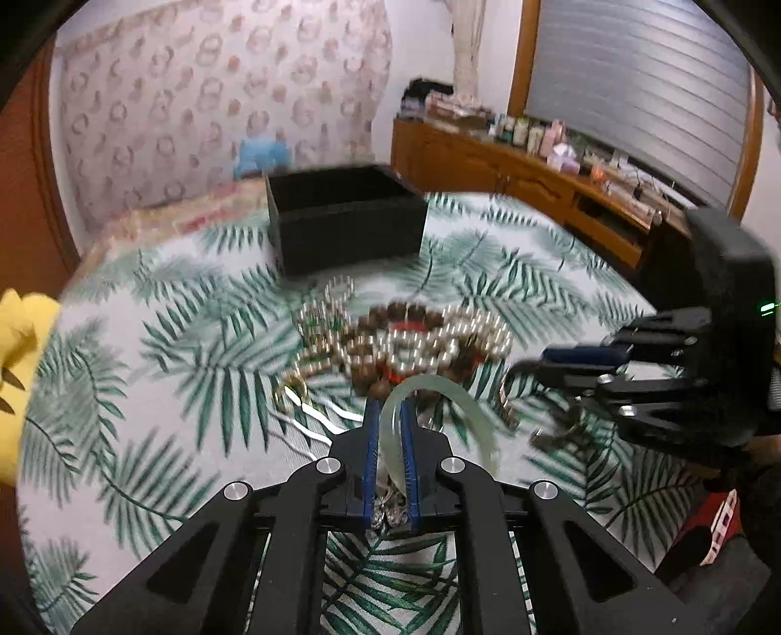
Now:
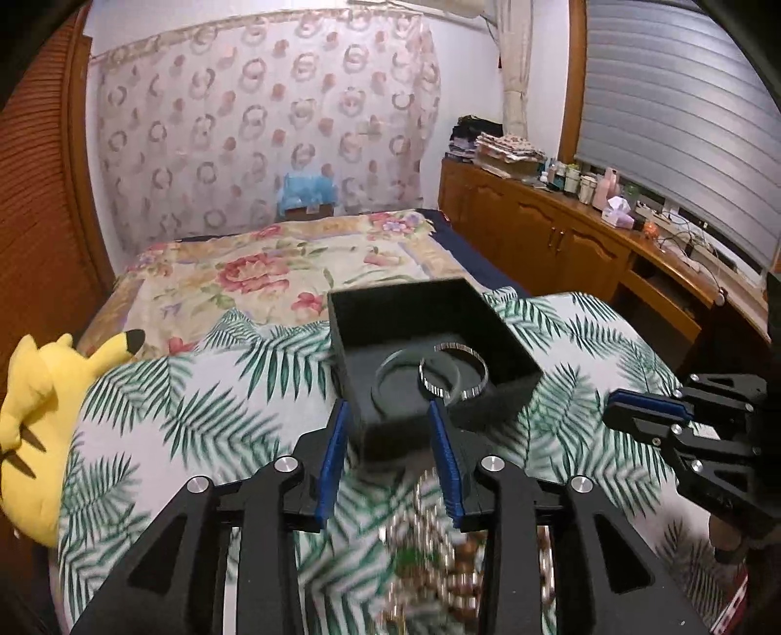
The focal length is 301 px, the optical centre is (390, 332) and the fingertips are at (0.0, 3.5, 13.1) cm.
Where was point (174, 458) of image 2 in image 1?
[140, 303]
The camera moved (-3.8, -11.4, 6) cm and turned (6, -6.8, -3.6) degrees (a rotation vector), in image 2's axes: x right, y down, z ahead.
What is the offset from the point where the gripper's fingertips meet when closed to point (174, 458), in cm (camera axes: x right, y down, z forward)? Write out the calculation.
Match in image 1: (140, 303)
Lens distortion: too large to triangulate
Depth by eye ≈ 17.0 cm
Right of the camera ≈ -16.4 cm
Down from the camera ≈ 9.6 cm
From the fingertips = (right, down, depth) - fingertips = (-16.4, 9.6, 17.0) - (0.0, 3.5, 13.1) = (-16.4, 6.1, 3.9) cm
Between the fingers? no
